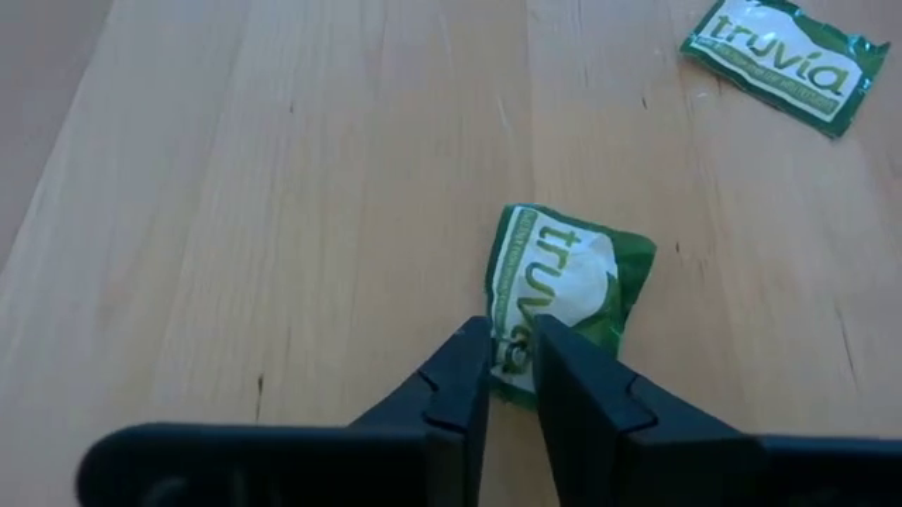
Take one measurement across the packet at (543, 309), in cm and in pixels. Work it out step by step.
Actual size: about 3.3 cm
Edges: (486, 293), (623, 333)
Size in the image = sqrt((623 - 486)^2 + (333 - 293)^2) = 143 px
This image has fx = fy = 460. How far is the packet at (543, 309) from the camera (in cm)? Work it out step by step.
Depth = focal length * actual size / size in the image = 460 * 3.3 / 143 = 10.6 cm
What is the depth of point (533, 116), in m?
0.130
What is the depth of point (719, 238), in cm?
11.6
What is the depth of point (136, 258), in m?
0.116
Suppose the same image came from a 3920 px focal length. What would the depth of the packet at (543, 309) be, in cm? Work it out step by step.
Depth = focal length * actual size / size in the image = 3920 * 3.3 / 143 = 90.5 cm
